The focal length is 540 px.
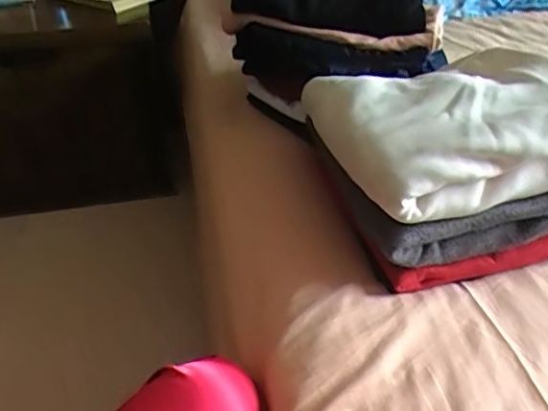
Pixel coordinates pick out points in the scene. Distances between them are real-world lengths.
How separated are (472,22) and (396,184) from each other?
0.78 m

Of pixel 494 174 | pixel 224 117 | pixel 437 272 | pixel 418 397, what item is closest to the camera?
pixel 418 397

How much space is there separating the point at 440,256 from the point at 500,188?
0.284 ft

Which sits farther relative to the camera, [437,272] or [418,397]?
[437,272]

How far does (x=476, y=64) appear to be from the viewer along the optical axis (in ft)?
2.05

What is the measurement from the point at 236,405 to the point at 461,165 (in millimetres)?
278

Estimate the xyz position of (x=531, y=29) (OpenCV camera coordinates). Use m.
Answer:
(0.524, -0.359, 1.068)

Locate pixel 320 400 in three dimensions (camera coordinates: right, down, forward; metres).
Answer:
(0.038, 0.160, 0.440)

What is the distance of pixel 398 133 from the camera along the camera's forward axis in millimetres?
498

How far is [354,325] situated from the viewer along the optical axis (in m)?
0.49

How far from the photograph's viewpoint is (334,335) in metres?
0.48

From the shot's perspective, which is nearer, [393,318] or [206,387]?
[206,387]

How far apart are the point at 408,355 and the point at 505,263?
0.517ft

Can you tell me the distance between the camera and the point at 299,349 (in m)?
0.48

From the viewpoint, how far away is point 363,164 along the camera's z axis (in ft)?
1.59

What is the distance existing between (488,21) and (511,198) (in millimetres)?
732

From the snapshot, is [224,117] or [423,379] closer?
[423,379]

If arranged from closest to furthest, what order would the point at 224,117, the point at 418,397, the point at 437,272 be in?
the point at 418,397
the point at 437,272
the point at 224,117

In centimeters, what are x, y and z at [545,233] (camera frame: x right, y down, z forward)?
(27.0, 2.8, 52.0)

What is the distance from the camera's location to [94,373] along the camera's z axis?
187.6cm

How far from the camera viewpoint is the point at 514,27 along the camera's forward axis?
108.1 centimetres

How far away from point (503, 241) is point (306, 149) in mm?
442

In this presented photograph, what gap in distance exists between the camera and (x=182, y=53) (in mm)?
1152
